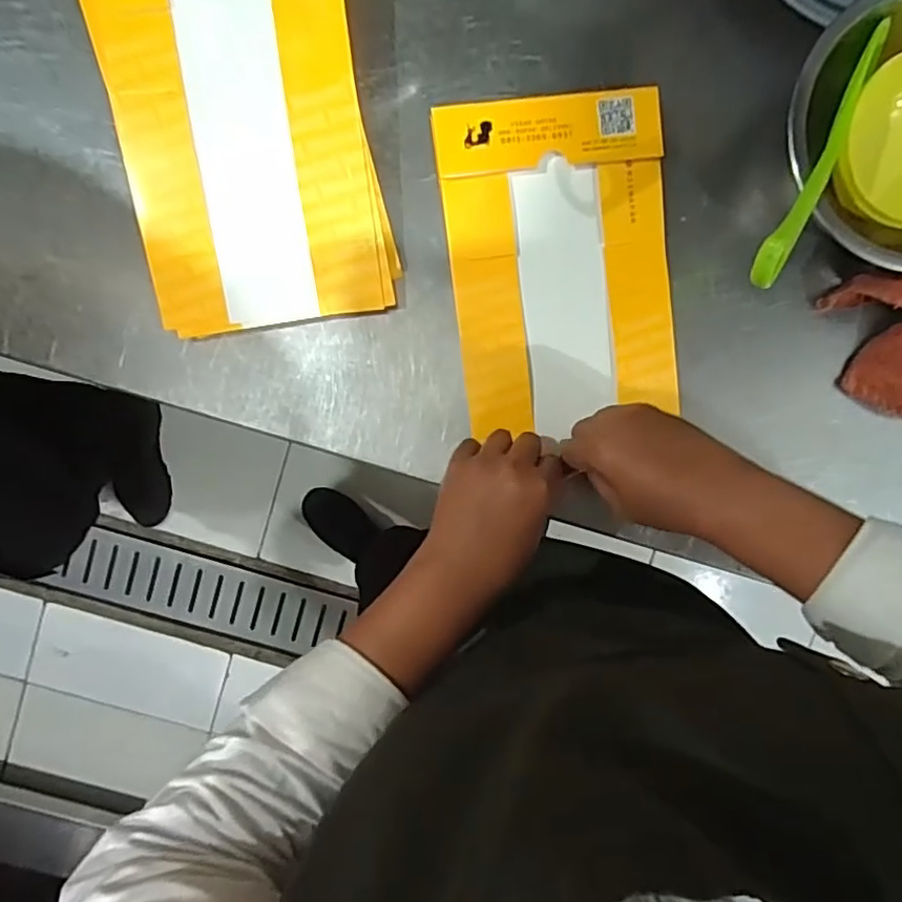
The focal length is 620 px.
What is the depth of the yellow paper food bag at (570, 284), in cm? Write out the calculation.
Edge pixels: (536, 95), (568, 435)
Actual span across the view ≈ 24.1 cm
Span in the image = √((568 - 536)² + (435 - 95)²) = 342 px
Distance from the camera = focal length · actual span / span in the image = 620 · 24.1 / 342 = 43.7 cm
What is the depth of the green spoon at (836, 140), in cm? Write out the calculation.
Edge pixels: (889, 29), (754, 287)
Actual span across the view ≈ 17.0 cm
Span in the image = √((889 - 754)² + (287 - 29)²) = 291 px
Distance from the camera = focal length · actual span / span in the image = 620 · 17.0 / 291 = 36.2 cm
